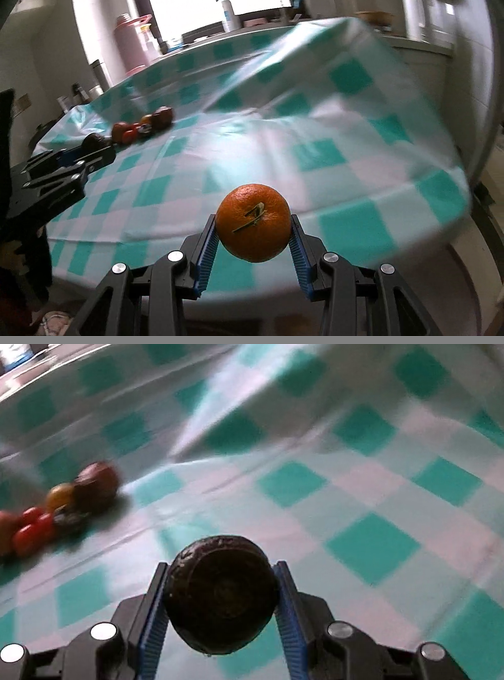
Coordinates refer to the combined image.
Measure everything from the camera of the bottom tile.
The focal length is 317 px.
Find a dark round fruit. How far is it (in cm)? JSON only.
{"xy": [223, 596], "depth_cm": 10.0}
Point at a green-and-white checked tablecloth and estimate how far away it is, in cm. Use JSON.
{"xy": [354, 490], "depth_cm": 27.4}
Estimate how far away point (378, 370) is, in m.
0.327
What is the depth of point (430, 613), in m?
0.163
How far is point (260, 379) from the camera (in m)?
0.384
